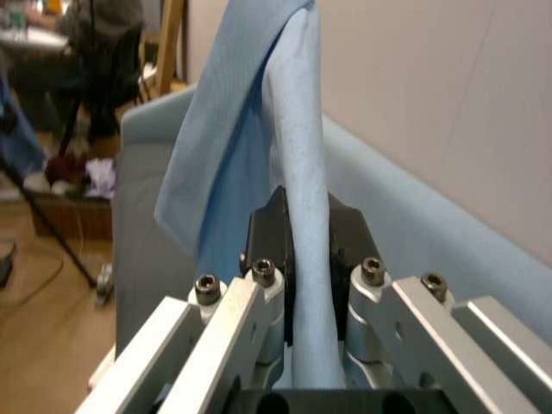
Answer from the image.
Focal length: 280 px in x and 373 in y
**Question:** i need the depth for point <519, 299>
Roughly is fine.
**Answer:** Somewhere near 0.49 m.

**Question:** If you measured from the camera, would point <329, 138> or point <536, 198> be closer?
**Answer:** Point <536, 198> is the nearer one.

**Question:** How far back from the lens is point <423, 34>? Roughly is fine.
**Answer:** About 0.65 m.

